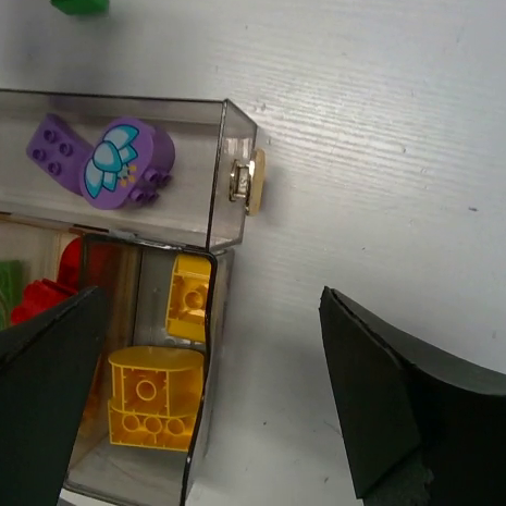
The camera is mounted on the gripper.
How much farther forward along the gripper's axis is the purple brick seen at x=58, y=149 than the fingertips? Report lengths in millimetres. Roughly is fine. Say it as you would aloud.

one hundred fifty-nine millimetres

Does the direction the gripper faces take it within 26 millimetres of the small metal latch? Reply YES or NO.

NO

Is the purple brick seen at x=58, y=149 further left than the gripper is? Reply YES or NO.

YES

